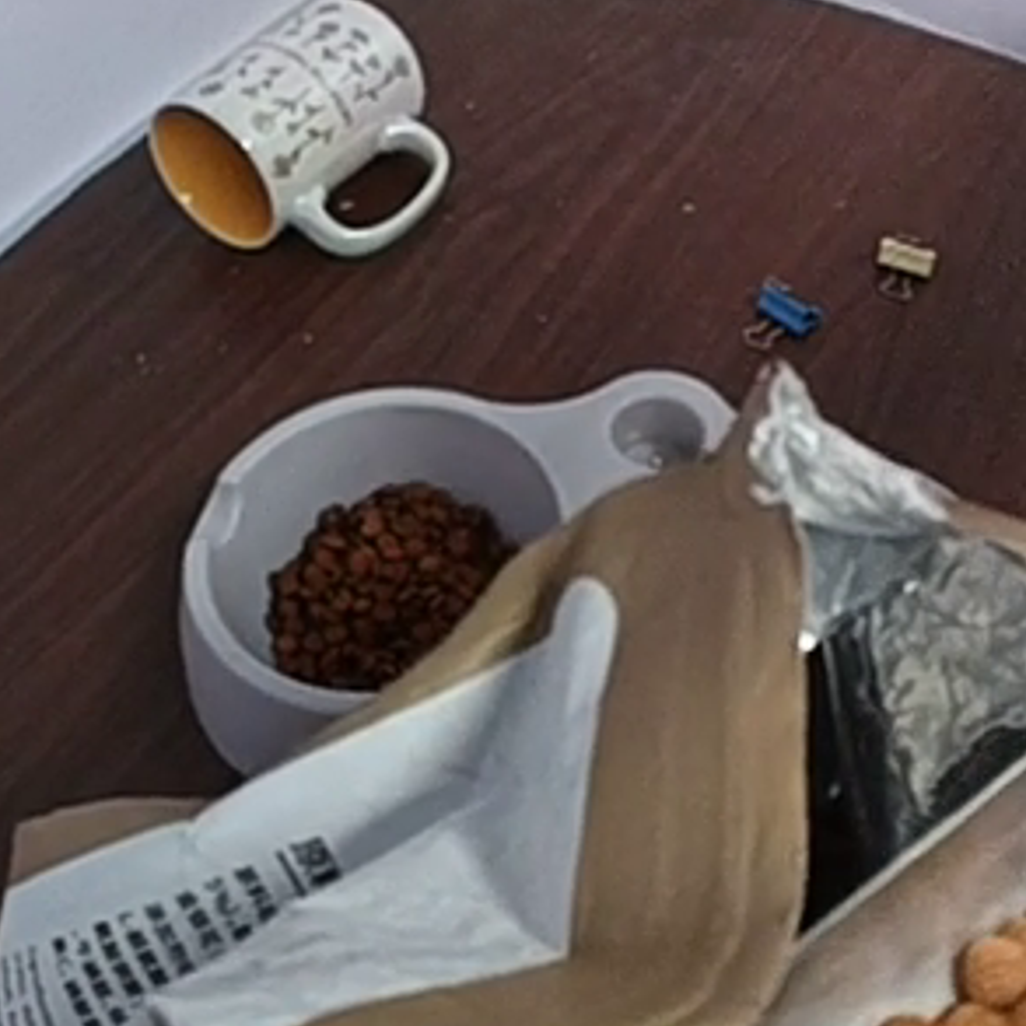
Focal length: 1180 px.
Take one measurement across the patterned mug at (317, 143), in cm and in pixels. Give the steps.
Real span ≈ 13.5 cm
Edges: (199, 222), (421, 75)
Apparent span = sqrt((421 - 199)^2 + (222 - 75)^2) = 266 px
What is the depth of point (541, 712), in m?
0.129
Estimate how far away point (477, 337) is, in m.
0.517
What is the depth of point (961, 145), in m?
0.559
